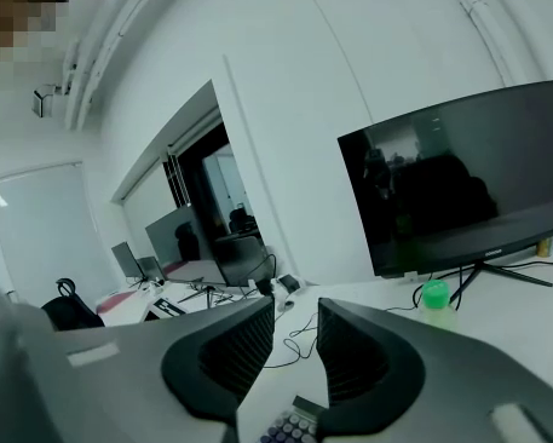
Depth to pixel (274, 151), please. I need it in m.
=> approx. 0.708 m
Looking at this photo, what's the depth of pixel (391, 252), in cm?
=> approx. 39.8 cm
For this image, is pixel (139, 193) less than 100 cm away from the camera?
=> no
